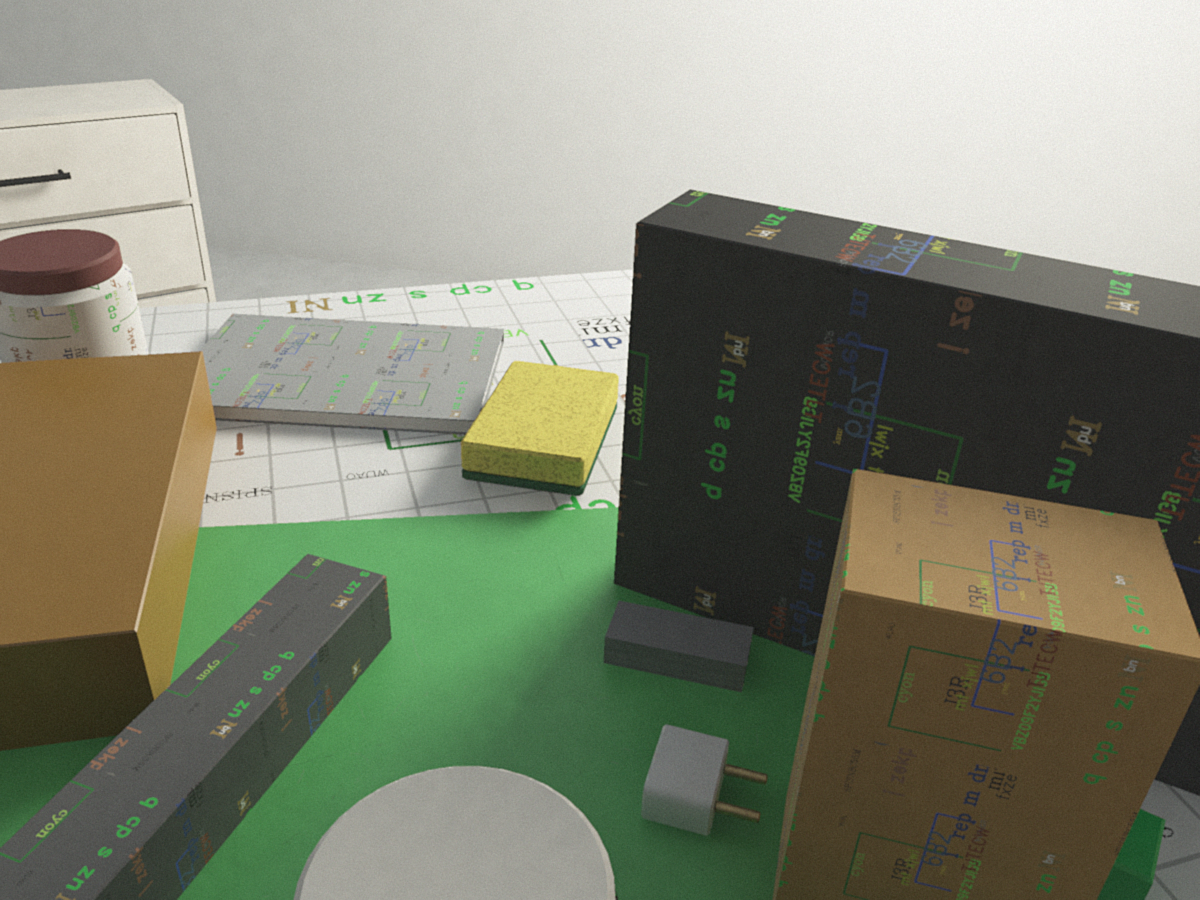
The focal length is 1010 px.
Operator: how far between the jar near [66, 298] and the block near [678, 645]
Robot: 16.3 in
Operator: Checking: how far is the sponge near [541, 428] from my camera right now?
Robot: 23.5 in
Operator: At what distance from the camera does the jar near [66, 298] appear?
Robot: 23.2 in
Operator: Need to know if the surface at [392, 826] is further from the camera than the block near [678, 645]. Write 1 for yes and 0 for no.
Robot: 0
Operator: Quick check: how far is the book near [351, 373] from the surface at [10, 337]?
Robot: 7.9 in
Operator: I need the actual distance from the surface at [531, 838] to the sponge near [541, 428], not the on-screen one.
Robot: 14.0 in
